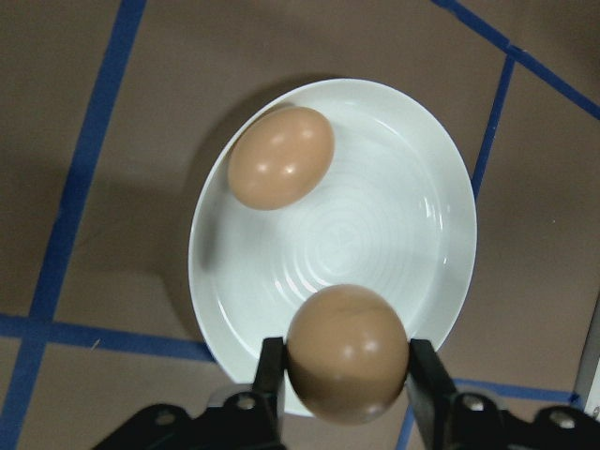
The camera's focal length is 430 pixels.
Q1. between point column 398, row 284 and point column 239, row 391 which is further from camera
A1. point column 398, row 284

Q2. Compute the depth of point column 530, row 51 in camera coordinates. Measure in m. A rough figure will do.
A2. approx. 0.32 m

Q3. what depth is point column 516, row 321 at
Measure in m. A rough figure will do.
A3. approx. 0.34 m

Q4. Please compare point column 582, row 347 and point column 442, row 436 and say which is nearer to the camera.
A4. point column 442, row 436

